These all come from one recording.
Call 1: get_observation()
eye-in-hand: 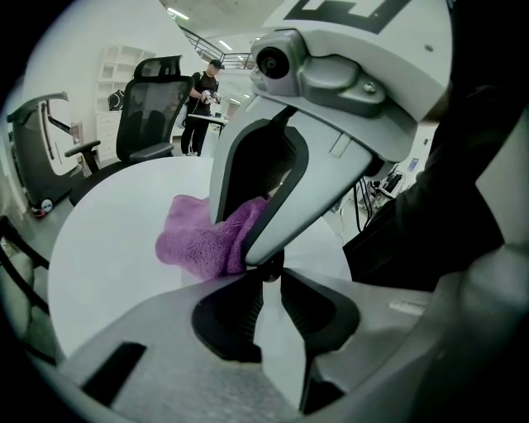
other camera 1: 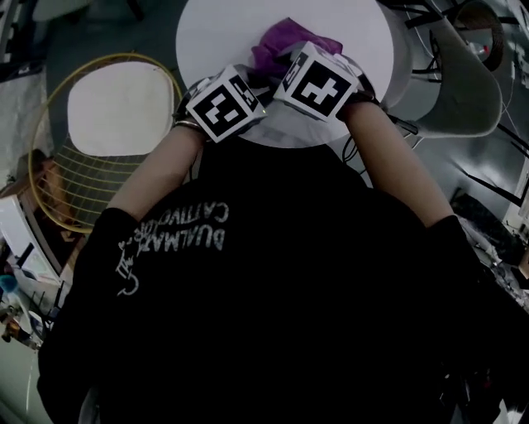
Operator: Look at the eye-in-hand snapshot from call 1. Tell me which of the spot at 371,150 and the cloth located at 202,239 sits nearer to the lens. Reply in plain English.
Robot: Should be the spot at 371,150.
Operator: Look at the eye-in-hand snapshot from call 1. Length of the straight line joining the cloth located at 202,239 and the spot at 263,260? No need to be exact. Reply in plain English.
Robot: Somewhere around 2 in.
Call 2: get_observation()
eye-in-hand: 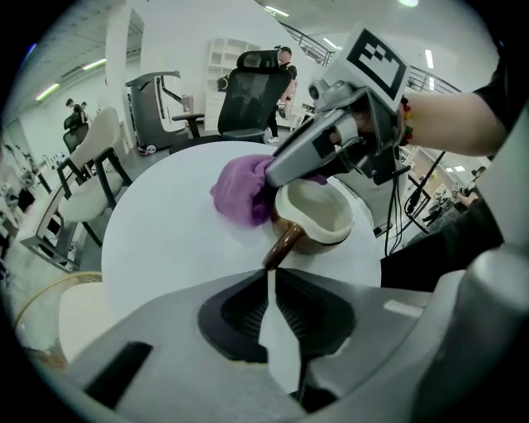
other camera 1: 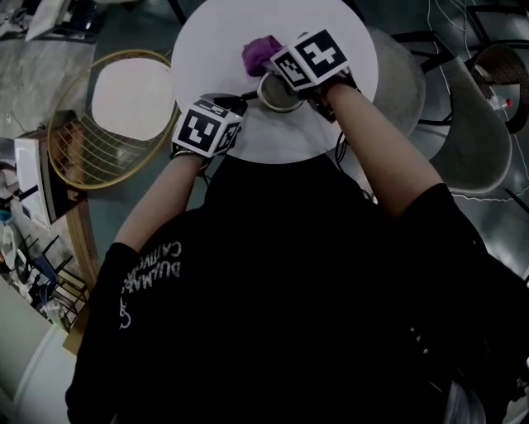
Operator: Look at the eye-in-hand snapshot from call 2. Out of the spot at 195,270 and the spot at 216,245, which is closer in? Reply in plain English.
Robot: The spot at 195,270, I think.
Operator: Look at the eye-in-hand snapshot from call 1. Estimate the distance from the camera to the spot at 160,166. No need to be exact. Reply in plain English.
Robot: It's about 9 in away.
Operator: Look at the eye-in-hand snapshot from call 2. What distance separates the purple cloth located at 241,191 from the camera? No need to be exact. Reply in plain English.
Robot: 5 in.
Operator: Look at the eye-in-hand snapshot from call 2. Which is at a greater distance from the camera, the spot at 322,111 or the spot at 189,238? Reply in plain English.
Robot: The spot at 189,238, I'd say.
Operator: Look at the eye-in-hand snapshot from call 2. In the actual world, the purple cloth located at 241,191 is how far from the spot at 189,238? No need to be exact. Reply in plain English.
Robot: About 4 in.
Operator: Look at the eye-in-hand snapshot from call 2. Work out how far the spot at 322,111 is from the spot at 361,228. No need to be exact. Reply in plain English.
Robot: 9 in or so.
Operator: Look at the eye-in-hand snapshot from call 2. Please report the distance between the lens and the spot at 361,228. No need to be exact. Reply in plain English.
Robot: The depth is 9 in.
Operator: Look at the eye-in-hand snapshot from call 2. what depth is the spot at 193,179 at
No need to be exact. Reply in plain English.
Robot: 9 in from the camera.
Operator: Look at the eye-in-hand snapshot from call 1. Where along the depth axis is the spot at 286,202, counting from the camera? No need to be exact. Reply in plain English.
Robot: About 3 in from the camera.
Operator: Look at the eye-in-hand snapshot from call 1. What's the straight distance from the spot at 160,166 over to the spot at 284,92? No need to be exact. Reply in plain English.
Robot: 13 in or so.
